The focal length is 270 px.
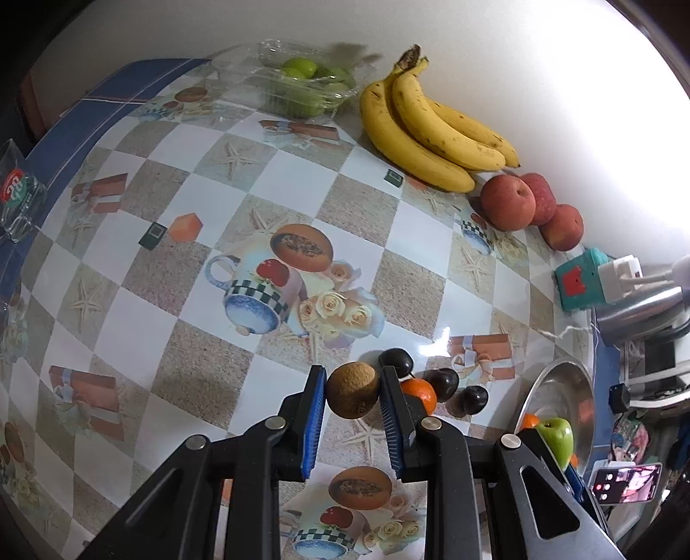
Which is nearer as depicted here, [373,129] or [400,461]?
[400,461]

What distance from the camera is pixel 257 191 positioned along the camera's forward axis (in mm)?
208

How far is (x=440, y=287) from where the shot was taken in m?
0.232

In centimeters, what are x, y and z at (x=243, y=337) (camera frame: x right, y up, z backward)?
(-7.6, -2.4, -17.7)

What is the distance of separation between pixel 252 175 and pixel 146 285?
13.3 centimetres

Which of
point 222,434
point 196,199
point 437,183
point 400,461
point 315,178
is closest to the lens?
point 400,461

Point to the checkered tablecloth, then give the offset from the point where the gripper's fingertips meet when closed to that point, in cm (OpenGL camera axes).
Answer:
(207, 242), offset (-11.3, 8.4, -5.5)

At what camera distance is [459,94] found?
0.830 feet

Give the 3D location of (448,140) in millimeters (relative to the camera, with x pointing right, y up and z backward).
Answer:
(103, 169, -222)

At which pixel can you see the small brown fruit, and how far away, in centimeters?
[352, 389], 10.4 centimeters

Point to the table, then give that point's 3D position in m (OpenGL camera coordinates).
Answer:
[141, 266], at (-0.168, 0.029, -0.164)

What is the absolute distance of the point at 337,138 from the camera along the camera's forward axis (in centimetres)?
25.5

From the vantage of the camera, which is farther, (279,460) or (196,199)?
(196,199)

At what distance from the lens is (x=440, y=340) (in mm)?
219

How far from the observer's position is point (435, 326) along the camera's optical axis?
221 millimetres

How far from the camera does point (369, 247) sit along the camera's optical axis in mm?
222

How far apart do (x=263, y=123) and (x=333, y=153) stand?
8.9cm

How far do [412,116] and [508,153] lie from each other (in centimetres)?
14.0

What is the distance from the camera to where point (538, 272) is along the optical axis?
0.293 meters

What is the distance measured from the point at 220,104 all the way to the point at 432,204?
284 millimetres
